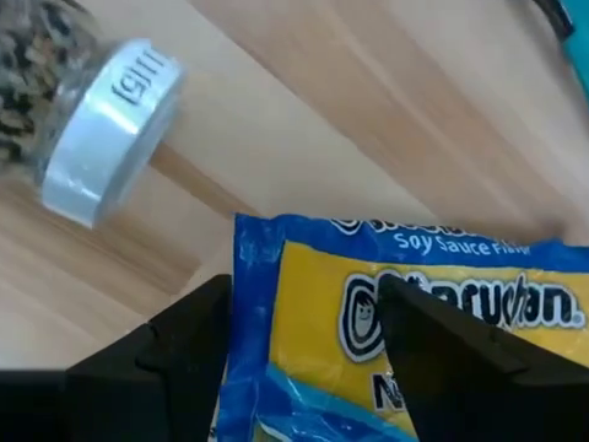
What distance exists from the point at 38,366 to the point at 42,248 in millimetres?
42

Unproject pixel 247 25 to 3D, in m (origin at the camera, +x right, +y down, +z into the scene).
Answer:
(-0.014, -0.056, 0.115)

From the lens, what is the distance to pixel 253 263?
102 millimetres

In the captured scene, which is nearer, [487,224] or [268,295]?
[268,295]

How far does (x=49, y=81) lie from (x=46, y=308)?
0.08 m

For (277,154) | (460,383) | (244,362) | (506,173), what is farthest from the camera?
(506,173)

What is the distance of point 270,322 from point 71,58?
0.07m

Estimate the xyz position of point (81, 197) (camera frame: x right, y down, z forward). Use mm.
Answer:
(-44, -5, 79)

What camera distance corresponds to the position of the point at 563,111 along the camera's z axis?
0.15m

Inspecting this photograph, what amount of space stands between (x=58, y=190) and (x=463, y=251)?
0.11 meters

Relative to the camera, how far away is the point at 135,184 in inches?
4.71

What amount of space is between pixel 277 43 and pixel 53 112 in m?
0.07

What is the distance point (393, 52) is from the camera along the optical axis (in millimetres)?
126

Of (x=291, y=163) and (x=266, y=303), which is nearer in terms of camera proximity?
(x=266, y=303)

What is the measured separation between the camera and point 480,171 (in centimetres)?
14.5

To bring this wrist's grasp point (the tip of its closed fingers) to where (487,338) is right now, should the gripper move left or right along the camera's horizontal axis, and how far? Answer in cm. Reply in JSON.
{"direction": "right", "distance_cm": 3.1}

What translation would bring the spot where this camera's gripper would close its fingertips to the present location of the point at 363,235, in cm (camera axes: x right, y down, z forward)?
(1.5, -1.5, 0.1)

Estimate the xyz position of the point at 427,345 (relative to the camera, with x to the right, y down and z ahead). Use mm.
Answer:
(26, 25, 81)

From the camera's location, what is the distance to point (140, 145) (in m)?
0.08

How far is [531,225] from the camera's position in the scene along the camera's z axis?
0.16 m

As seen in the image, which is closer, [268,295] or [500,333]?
[500,333]

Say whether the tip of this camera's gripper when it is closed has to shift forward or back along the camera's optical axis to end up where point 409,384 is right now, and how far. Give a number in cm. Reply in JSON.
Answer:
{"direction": "back", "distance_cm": 2.0}

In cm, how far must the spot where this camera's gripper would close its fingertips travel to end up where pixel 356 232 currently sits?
2.1

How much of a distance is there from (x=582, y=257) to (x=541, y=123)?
0.05m

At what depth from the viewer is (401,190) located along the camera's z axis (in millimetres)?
140

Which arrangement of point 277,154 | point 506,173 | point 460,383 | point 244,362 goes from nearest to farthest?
point 460,383
point 244,362
point 277,154
point 506,173

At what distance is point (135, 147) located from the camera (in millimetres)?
79
